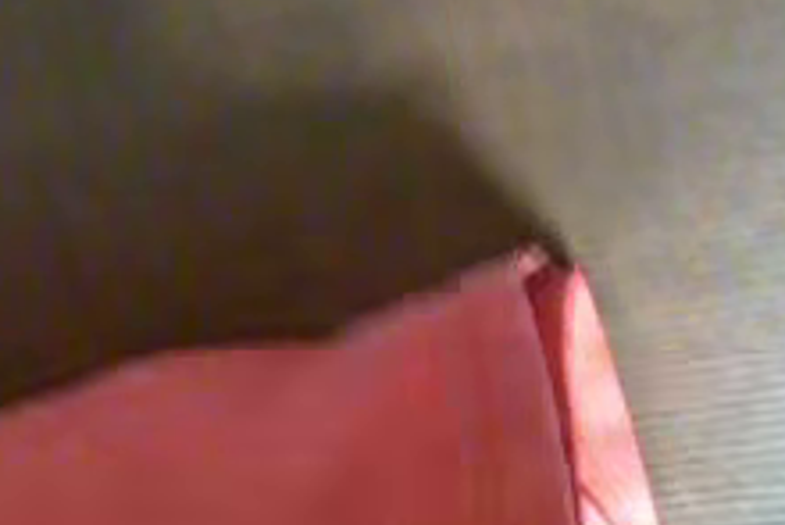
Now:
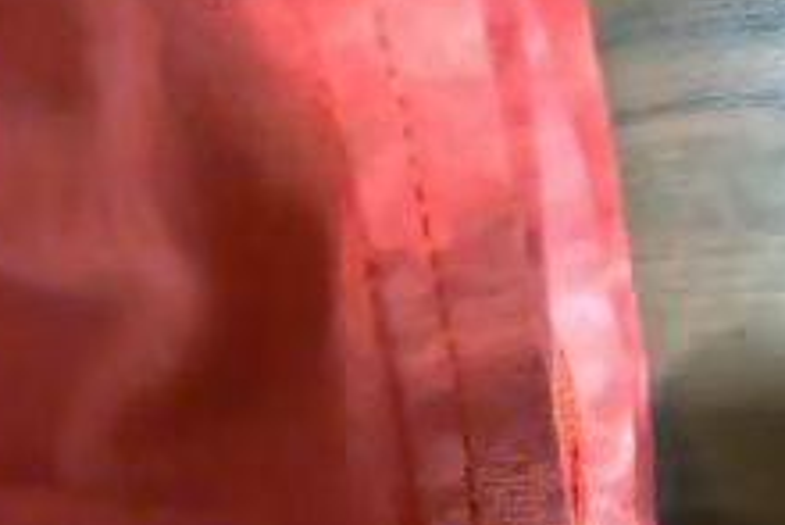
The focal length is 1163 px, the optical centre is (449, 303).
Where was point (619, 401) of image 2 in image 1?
out of view
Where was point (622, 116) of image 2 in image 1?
out of view
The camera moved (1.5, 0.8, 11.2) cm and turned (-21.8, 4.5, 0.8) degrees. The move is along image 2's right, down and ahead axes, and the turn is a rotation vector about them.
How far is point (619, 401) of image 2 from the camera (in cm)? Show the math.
Same point in image 1: out of view, so can't triangulate
Depth ≈ 15.9 cm
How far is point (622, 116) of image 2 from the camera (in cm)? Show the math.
Same point in image 1: out of view, so can't triangulate
Depth ≈ 13.4 cm
